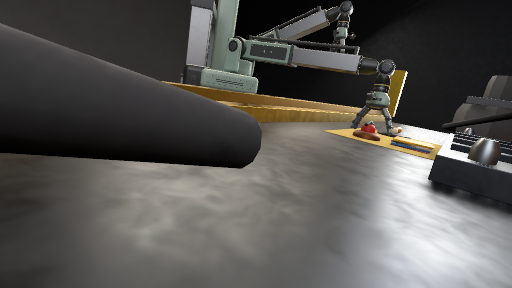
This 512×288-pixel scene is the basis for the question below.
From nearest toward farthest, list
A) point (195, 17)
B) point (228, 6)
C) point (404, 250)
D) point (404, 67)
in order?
point (404, 250), point (195, 17), point (228, 6), point (404, 67)

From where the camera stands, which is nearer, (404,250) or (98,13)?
(404,250)

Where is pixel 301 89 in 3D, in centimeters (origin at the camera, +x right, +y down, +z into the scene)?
(120.5, -144.3, 661.8)

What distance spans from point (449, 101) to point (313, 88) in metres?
2.825

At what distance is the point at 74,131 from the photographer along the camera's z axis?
122 mm

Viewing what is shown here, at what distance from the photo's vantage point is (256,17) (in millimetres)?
7373

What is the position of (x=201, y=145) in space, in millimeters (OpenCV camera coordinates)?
(-40, 1, 185)

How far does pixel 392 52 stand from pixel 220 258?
20.152 ft

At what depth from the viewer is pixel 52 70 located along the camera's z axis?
0.365ft

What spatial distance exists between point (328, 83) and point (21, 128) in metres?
6.497

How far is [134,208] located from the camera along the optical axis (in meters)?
0.247

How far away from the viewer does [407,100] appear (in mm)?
5127

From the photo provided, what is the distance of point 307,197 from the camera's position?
34.7 cm

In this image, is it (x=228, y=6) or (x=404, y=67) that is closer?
(x=228, y=6)

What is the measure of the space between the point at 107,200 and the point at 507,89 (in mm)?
2536

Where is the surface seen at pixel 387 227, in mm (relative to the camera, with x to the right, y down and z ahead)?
(158, 101, 301)

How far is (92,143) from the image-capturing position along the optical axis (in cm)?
13.1

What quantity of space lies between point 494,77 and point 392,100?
89.8 cm

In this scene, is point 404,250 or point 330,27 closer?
point 404,250

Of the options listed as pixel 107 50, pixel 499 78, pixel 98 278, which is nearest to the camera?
pixel 98 278

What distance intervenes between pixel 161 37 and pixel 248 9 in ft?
9.313

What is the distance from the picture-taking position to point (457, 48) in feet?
15.016

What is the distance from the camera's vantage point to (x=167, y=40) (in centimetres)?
644.5
